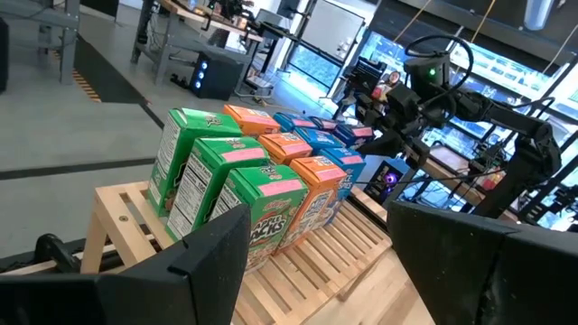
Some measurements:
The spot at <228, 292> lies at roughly 3.1 in from the camera.
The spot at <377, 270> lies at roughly 28.4 in from the camera.
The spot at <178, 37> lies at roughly 110.2 in from the camera.
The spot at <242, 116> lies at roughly 14.8 in from the camera.
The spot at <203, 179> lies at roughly 10.8 in from the camera.
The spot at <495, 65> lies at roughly 130.9 in from the camera.
